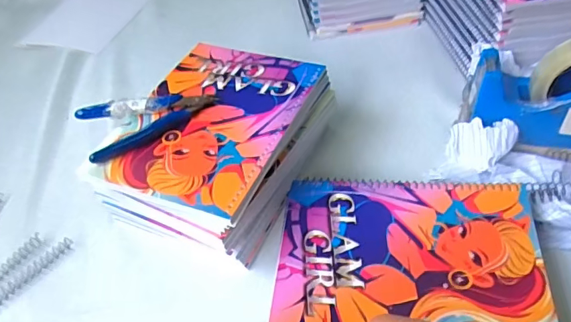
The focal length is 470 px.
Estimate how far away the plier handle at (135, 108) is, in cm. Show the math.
Endpoints: (74, 113), (176, 102)
True size ≈ 9.3 cm
Apparent size = √((176 - 74)² + (113 - 102)²) = 103 px
Distance = focal length · true size / apparent size = 470 · 9.3 / 103 = 42.4 cm
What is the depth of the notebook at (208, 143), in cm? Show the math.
Endpoints: (98, 165), (325, 68)
True size ≈ 22.1 cm
Apparent size = √((325 - 98)² + (165 - 68)²) = 247 px
Distance = focal length · true size / apparent size = 470 · 22.1 / 247 = 42.1 cm
